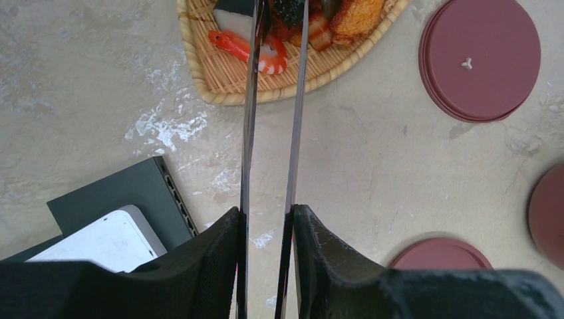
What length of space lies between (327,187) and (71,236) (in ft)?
0.768

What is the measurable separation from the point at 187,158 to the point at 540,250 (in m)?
0.408

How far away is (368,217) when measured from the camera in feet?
1.028

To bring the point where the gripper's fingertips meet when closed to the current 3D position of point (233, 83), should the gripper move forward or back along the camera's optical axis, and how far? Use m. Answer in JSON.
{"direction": "forward", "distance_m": 0.112}

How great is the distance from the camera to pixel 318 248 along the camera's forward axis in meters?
0.089

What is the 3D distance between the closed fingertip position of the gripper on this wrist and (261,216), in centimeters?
15.5

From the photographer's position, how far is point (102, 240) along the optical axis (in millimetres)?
235

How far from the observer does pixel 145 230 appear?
246 millimetres

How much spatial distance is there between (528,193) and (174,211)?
1.302 feet

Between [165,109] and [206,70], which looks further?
[165,109]

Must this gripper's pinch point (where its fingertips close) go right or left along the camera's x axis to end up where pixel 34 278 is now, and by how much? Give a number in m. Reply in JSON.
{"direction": "left", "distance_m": 0.021}

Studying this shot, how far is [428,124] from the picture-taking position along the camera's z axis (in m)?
0.316

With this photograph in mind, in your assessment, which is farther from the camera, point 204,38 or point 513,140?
point 513,140

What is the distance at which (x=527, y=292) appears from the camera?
0.033 meters

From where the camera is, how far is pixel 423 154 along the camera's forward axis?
1.041ft

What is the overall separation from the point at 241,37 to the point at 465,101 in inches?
9.63

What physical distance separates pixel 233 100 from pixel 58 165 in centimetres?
18.3

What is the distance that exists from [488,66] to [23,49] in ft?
1.524

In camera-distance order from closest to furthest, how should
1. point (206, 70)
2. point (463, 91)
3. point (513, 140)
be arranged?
point (206, 70) → point (463, 91) → point (513, 140)

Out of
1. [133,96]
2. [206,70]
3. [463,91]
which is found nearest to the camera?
[206,70]

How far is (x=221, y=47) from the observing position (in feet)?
0.847

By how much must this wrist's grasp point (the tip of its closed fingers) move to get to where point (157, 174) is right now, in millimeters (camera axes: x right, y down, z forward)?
(-109, -12, 111)

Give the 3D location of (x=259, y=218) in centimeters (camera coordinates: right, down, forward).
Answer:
(-2.7, 6.1, 29.9)

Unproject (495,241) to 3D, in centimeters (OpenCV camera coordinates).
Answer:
(24.8, 9.5, 33.5)

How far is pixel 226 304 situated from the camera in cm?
10.7

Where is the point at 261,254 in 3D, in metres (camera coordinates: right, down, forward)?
(-0.025, 0.099, 0.301)
